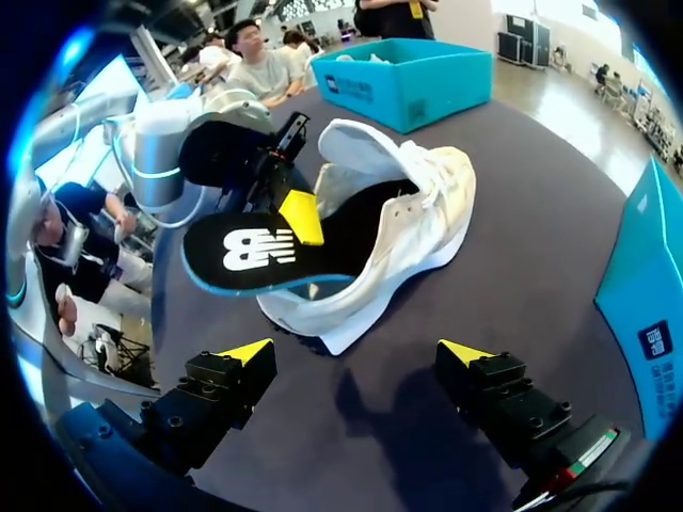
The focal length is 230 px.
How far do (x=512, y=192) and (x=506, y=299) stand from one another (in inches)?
6.44

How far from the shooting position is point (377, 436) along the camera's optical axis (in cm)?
17.1

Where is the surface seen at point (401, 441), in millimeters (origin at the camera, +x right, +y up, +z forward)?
(44, -173, 163)

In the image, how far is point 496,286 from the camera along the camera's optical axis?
209 mm

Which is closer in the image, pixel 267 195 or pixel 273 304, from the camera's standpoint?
pixel 273 304

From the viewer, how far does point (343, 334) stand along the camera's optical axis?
206 millimetres

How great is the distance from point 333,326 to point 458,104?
48.2 centimetres

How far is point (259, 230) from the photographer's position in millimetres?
131

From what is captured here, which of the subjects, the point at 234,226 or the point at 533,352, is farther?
the point at 533,352

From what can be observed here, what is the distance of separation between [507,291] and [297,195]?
22.7cm

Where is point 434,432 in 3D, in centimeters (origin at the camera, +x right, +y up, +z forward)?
(7.5, -16.3, 16.0)

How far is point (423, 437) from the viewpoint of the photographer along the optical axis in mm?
160

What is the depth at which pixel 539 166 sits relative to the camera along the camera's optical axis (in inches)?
10.37

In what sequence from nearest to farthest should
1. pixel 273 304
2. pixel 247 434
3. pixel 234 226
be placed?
pixel 234 226
pixel 273 304
pixel 247 434

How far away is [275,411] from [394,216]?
0.782 feet

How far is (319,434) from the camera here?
182 millimetres

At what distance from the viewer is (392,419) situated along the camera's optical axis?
17.6 cm
